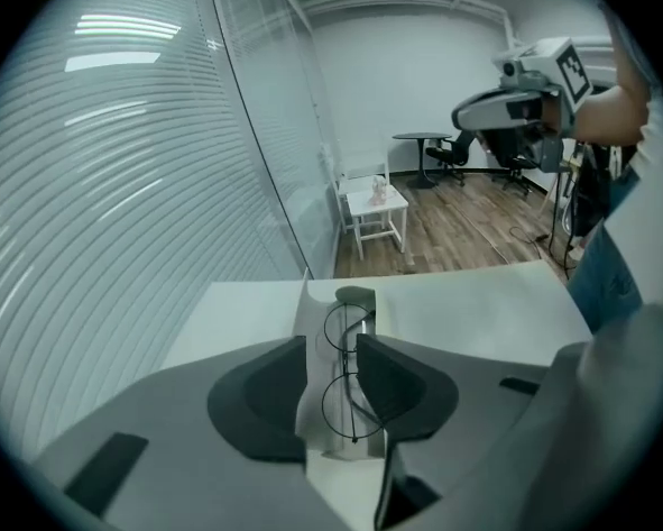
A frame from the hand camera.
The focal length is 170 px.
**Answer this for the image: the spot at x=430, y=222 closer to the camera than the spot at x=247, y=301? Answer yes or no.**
no

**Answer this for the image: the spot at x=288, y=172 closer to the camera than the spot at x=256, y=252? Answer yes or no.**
no

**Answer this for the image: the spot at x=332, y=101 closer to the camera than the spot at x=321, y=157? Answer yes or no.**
no

